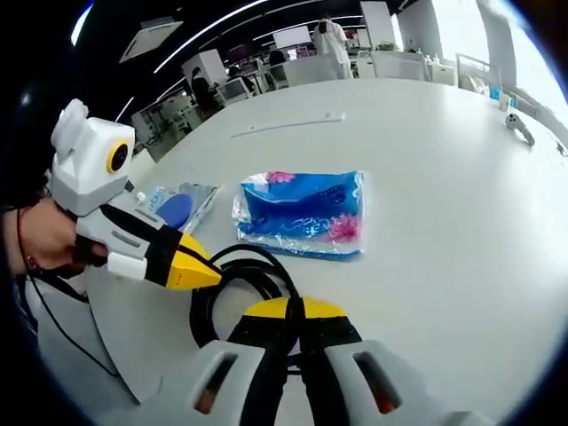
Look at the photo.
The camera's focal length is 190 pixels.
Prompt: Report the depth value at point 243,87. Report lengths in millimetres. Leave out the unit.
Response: 2248

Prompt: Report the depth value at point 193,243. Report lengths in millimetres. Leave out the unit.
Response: 158

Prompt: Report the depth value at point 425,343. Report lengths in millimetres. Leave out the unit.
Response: 85

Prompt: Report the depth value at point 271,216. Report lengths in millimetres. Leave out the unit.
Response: 202

